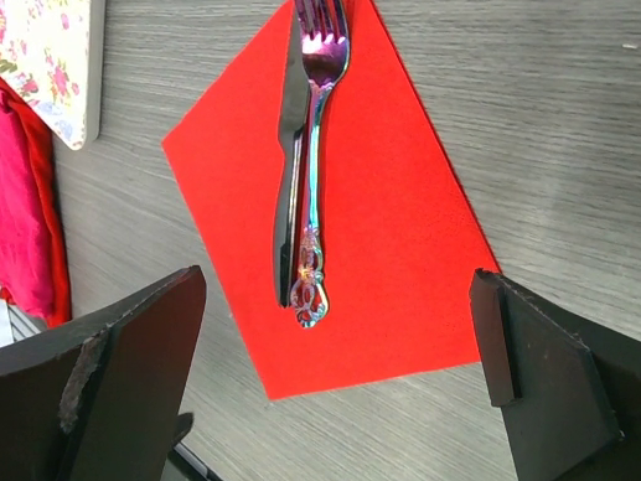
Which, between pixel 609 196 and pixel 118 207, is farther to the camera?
pixel 118 207

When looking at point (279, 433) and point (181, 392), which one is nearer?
point (181, 392)

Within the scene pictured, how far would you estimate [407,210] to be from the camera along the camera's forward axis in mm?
228

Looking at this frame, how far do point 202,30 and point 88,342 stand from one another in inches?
10.06

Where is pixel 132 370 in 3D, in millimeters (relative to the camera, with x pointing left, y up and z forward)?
(39, -27, 103)

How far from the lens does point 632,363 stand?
0.074 m

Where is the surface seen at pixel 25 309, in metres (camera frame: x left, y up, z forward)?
(0.338, -0.078, 0.574)

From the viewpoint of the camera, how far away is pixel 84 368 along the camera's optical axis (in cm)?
8.6

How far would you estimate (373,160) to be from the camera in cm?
23.4

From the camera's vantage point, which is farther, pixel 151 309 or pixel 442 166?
pixel 442 166

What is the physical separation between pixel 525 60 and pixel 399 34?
0.188 feet

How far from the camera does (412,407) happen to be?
0.854ft

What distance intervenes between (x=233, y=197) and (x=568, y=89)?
8.27 inches

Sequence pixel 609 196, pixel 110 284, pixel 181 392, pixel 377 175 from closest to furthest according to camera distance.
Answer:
1. pixel 181 392
2. pixel 609 196
3. pixel 377 175
4. pixel 110 284

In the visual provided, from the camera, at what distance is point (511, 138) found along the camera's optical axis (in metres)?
0.187

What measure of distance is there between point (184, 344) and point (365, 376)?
16.4 cm

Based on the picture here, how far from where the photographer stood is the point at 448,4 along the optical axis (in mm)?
189

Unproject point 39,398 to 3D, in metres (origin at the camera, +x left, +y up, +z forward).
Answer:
(0.041, -0.023, 0.073)

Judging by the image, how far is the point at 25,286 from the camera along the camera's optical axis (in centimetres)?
56.2

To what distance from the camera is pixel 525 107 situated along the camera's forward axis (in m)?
0.180

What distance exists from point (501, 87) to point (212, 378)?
0.316 m

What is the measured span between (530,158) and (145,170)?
0.298 metres

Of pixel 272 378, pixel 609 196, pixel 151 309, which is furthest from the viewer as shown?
pixel 272 378
